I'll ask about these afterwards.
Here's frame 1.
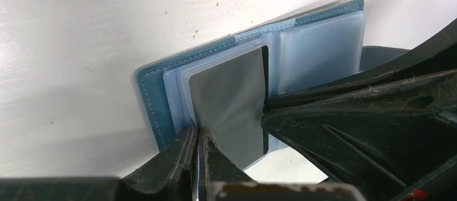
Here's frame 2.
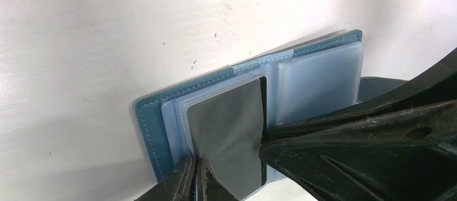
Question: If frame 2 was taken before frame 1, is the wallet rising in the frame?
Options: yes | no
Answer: yes

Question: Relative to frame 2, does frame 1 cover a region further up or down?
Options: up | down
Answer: down

